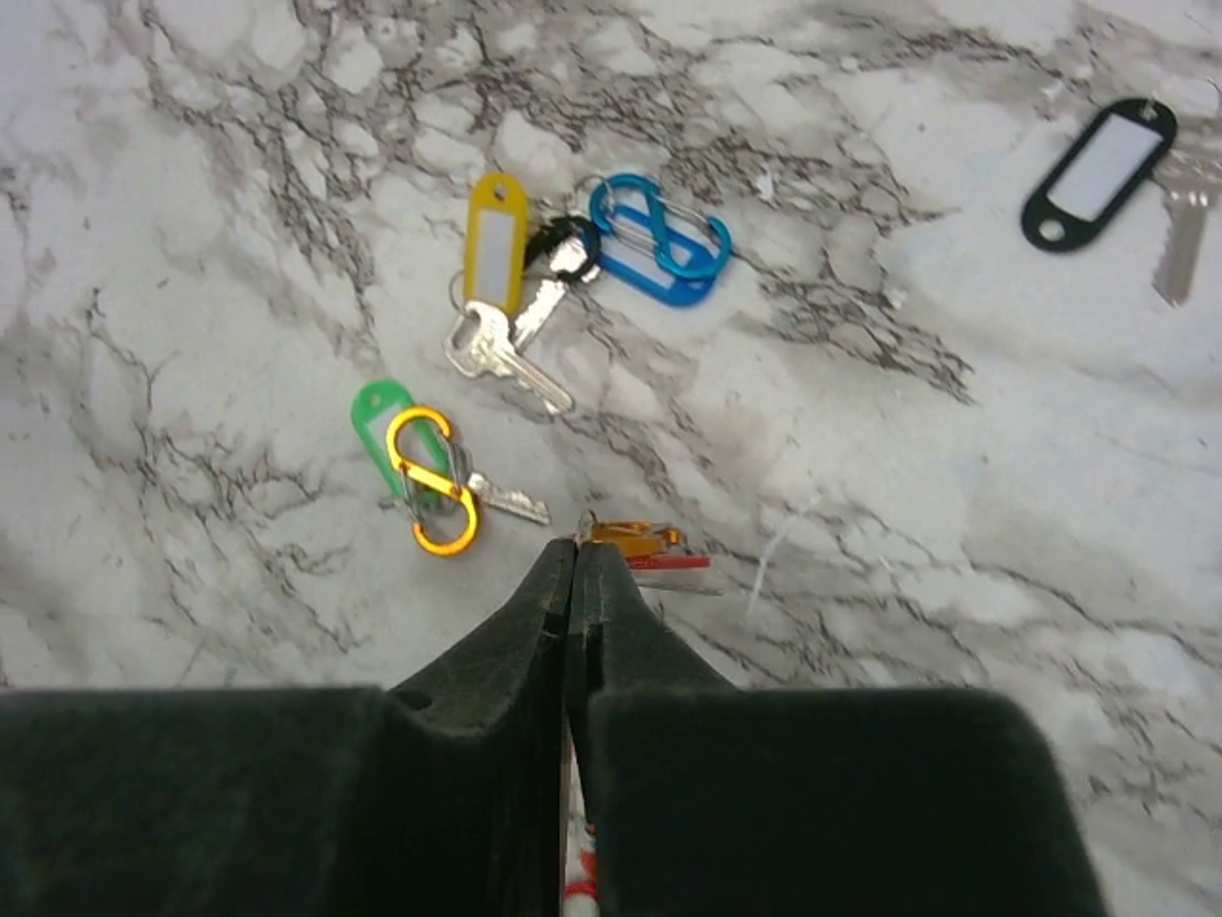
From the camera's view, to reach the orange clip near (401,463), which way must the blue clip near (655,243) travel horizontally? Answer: left
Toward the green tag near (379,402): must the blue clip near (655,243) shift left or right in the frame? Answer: left
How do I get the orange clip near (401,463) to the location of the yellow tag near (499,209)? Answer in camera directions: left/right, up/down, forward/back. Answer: 0.033m to the right; 0.082m up; 0.006m back
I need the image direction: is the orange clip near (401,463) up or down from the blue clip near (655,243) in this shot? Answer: down
